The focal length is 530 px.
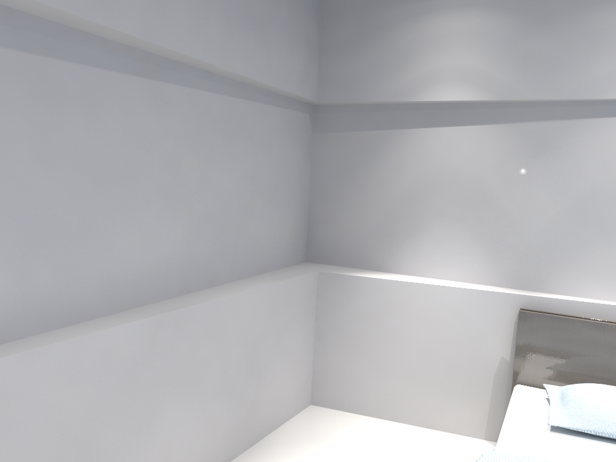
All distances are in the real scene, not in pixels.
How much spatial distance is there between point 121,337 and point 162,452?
620 mm

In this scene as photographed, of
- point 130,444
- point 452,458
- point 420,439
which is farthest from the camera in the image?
point 420,439

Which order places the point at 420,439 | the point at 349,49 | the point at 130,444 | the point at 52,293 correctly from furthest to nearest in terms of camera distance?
the point at 349,49, the point at 420,439, the point at 130,444, the point at 52,293

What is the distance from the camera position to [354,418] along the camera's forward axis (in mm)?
3378

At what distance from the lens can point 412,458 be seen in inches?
115

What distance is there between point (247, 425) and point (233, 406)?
0.67 ft

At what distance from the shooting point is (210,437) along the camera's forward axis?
8.63ft

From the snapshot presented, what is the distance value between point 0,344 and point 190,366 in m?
0.87

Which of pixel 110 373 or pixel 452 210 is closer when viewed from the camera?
pixel 110 373

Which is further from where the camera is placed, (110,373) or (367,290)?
(367,290)

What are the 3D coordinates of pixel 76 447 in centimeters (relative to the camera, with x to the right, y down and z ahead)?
(-84, 79, 194)

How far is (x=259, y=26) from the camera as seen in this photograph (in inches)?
110

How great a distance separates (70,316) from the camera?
2.02 metres

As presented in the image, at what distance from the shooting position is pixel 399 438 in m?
3.15

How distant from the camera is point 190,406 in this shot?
2.48m

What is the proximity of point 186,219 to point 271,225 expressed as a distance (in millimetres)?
819

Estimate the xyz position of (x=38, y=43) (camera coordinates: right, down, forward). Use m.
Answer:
(-0.91, -0.64, 1.81)

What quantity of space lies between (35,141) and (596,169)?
2.77 meters

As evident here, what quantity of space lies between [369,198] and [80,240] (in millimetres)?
2001

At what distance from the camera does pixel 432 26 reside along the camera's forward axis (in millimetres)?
3203

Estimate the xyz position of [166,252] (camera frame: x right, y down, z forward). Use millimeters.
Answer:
(-655, 99, 2477)

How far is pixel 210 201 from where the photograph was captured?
8.98ft
